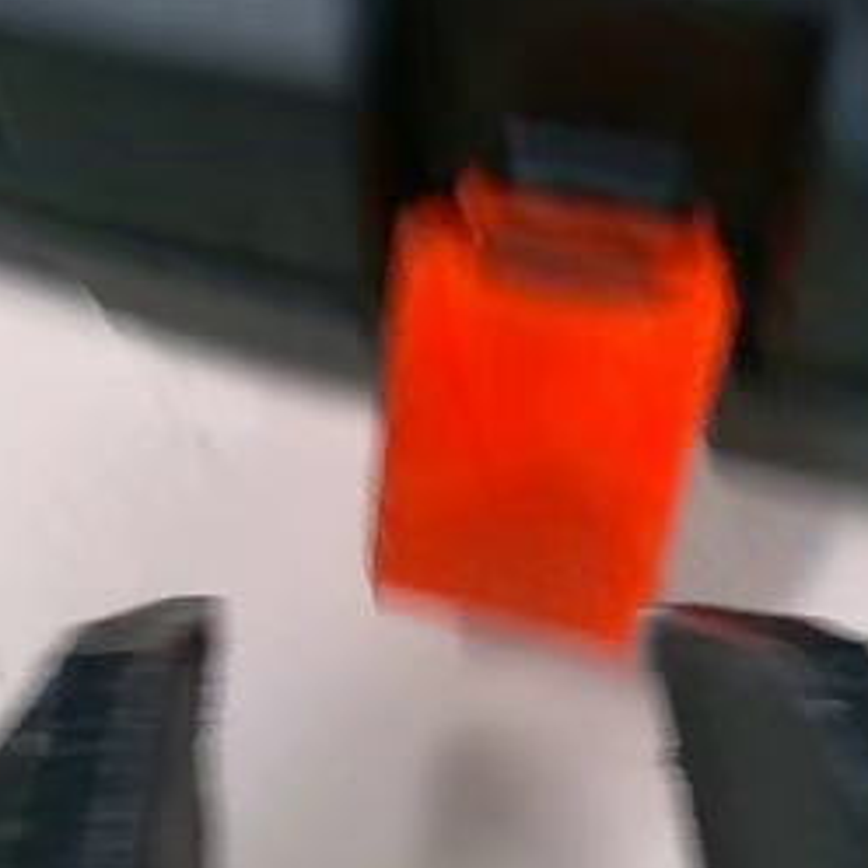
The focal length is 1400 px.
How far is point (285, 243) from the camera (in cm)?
13.1
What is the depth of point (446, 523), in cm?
11.9
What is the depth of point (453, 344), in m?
0.112
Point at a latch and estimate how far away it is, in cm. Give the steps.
Location: (551, 425)
Edge pixels: (491, 625), (582, 198)
Apparent size = √((582 - 491)² + (625 - 198)²) = 437 px
Real size ≈ 3.7 cm
Depth = focal length · real size / apparent size = 1400 · 3.7 / 437 = 11.9 cm
